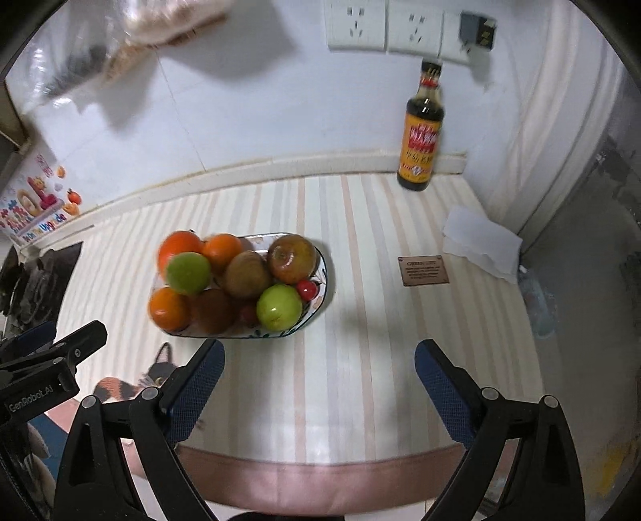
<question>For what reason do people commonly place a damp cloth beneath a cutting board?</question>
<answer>A damp cloth helps to prevent the cutting board from slipping during use.</answer>
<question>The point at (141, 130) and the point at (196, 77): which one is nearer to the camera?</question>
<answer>point at (196, 77)</answer>
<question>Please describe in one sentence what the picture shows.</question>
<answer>The picture shows a robotic gripper above a striped surface that holds a plate of assorted fruit, a dark bottle with an orange and red label, a small brown tag and a crumpled piece of white paper.</answer>
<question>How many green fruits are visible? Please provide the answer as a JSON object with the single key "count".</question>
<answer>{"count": 2}</answer>
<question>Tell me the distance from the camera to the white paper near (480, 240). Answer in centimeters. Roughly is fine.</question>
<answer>33</answer>
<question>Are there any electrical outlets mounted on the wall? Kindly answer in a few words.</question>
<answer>Yes, there are.</answer>
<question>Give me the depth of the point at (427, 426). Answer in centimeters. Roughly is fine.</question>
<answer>23</answer>
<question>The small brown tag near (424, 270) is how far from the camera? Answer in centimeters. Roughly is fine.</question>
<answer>34</answer>
